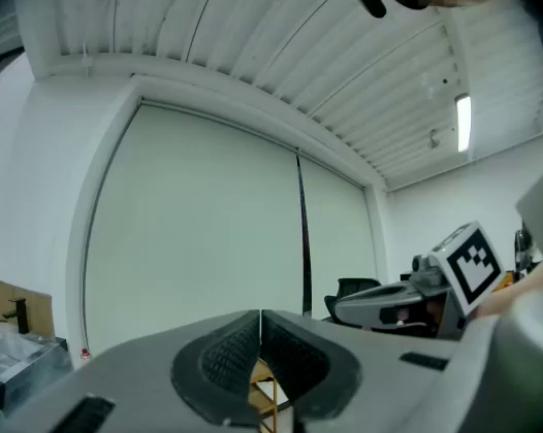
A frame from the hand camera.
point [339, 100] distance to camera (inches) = 60.6
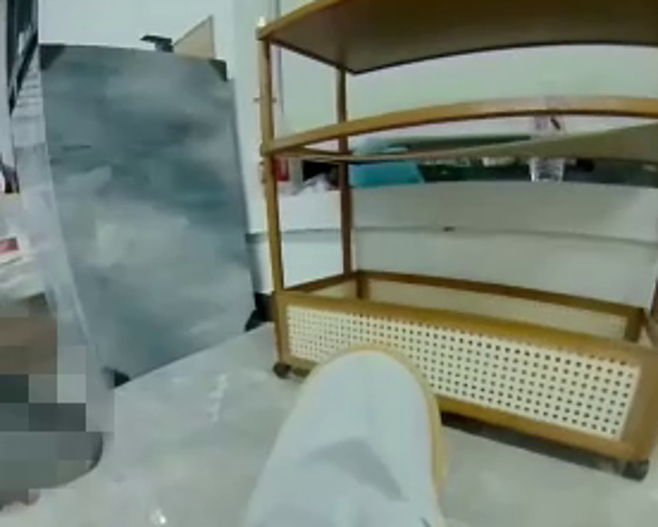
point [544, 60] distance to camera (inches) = 29.0
